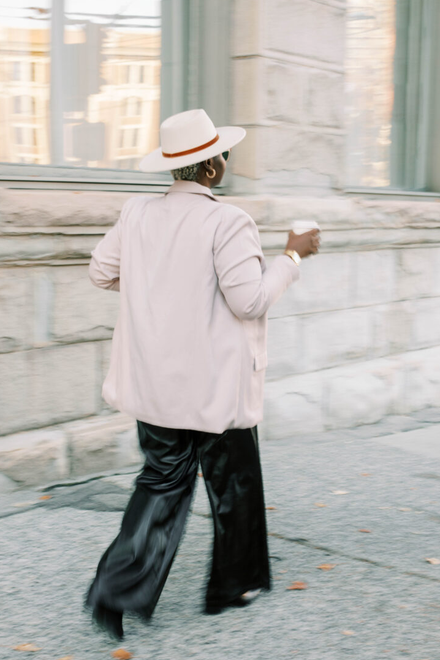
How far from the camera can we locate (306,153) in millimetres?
6088

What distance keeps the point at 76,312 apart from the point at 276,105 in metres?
2.04

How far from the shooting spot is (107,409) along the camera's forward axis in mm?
5103

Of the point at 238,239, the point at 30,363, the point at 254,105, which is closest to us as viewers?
the point at 238,239

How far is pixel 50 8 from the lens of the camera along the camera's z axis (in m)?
5.18

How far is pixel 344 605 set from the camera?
3.32 m

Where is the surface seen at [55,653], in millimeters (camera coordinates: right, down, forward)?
(-541, 1064, 2916)

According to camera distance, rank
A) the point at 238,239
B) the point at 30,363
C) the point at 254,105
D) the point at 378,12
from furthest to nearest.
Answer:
the point at 378,12
the point at 254,105
the point at 30,363
the point at 238,239

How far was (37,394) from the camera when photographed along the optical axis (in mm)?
4735

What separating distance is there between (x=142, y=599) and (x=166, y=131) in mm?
1550

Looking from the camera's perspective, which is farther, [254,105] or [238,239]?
[254,105]

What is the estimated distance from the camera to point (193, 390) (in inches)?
114

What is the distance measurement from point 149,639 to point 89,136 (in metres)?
3.33

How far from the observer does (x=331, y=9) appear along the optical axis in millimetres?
6148

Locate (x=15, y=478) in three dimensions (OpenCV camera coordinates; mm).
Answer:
(-1053, 761, 4546)

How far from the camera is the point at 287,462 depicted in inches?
212

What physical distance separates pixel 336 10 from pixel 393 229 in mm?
1666

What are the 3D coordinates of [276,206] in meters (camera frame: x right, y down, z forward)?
(0.37, -0.80, 5.76)

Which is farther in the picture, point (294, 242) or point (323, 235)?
point (323, 235)

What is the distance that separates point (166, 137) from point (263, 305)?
643mm

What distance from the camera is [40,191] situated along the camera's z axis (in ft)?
15.6

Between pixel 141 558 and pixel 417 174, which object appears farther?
pixel 417 174

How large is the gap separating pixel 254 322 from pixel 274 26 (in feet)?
11.1
